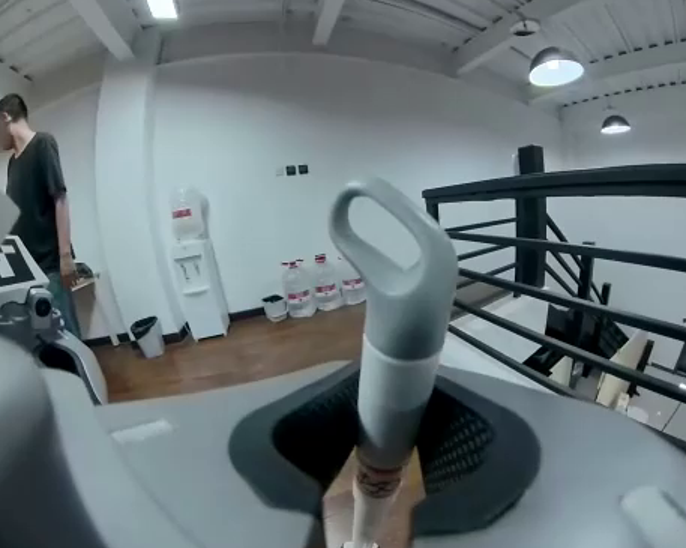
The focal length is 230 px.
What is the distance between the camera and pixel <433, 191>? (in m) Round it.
1.1
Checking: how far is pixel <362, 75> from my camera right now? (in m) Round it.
2.0
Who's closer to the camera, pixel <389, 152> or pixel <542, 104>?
pixel <389, 152>
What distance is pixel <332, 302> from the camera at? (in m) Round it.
2.3
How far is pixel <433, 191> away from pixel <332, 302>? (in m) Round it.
1.5
